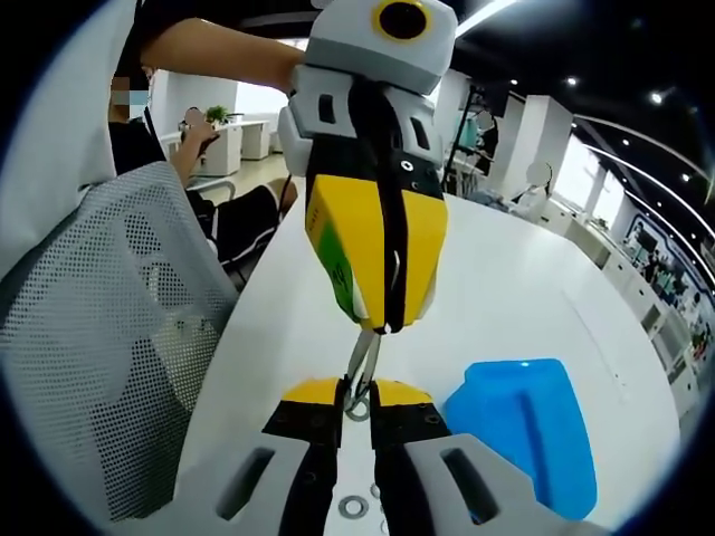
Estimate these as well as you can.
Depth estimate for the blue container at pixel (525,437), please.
13.8 cm
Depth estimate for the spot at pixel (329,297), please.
25.0 cm
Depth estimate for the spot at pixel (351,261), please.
6.8 cm
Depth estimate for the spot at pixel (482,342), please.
23.4 cm
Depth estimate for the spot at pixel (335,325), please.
22.2 cm
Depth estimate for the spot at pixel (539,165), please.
155.4 cm
